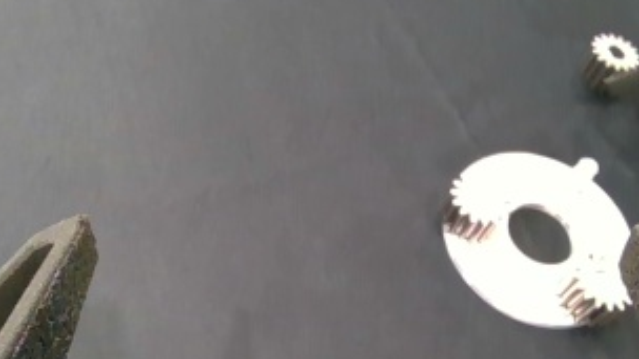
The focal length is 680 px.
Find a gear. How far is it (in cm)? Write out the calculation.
Location: (612, 59)
Edge pixels: (585, 79), (628, 42)
Size in pixels = sqrt((628 - 585)^2 + (79 - 42)^2) = 57 px
Actual size: about 4.5 cm
Distance = focal length * actual size / size in pixels = 680 * 4.5 / 57 = 53.7 cm
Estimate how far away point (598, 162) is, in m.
0.53
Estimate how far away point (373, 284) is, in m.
0.45
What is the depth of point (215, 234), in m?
0.45
